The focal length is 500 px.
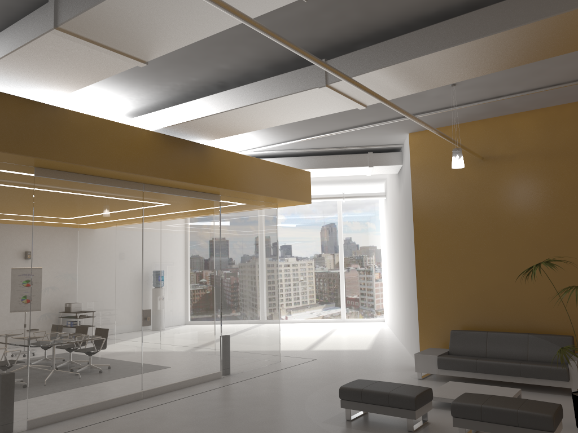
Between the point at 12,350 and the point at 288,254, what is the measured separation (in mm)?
12370

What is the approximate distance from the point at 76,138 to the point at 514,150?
23.1 feet

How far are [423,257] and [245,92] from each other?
4924mm

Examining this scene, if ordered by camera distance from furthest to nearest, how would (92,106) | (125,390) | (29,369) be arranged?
1. (92,106)
2. (125,390)
3. (29,369)

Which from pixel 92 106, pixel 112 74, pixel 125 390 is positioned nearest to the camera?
pixel 112 74

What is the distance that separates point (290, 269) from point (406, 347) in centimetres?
707

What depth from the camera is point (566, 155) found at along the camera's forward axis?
8215 millimetres

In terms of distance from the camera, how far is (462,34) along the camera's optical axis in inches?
194

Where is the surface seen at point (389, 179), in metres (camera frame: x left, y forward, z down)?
(-2.80, 13.90, -1.04)

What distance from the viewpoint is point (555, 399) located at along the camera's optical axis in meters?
6.94

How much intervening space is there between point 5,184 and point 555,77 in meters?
7.50

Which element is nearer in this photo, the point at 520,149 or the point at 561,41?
the point at 561,41

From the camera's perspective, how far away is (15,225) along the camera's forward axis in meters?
6.22

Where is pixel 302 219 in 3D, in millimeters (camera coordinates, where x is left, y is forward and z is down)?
(-478, 18055, 92)

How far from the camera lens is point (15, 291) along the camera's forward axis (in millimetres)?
6152

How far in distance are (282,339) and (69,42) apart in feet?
34.1

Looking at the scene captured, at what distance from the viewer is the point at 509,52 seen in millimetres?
5167

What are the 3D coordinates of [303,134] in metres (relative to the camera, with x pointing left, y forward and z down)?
(-0.29, 9.76, -1.60)

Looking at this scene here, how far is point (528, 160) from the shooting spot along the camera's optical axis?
28.1 ft

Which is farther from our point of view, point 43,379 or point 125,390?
point 125,390

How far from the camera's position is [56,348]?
6521 mm

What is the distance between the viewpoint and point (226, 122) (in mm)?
7260

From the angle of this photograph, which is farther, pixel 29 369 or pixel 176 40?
pixel 29 369
